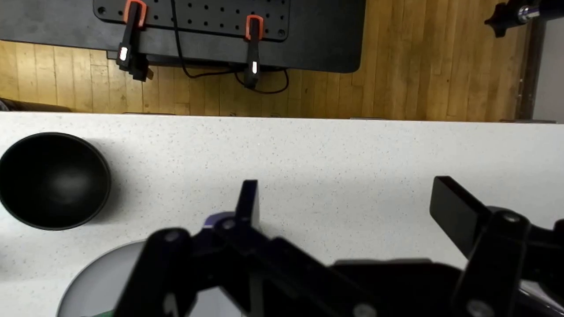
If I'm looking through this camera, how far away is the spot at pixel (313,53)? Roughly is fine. about 58 centimeters
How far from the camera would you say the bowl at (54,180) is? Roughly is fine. about 44 centimeters
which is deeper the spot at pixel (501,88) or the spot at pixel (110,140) the spot at pixel (501,88)
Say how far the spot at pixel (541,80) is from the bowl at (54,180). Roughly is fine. about 202 centimeters
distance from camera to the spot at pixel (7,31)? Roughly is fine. about 47 centimeters
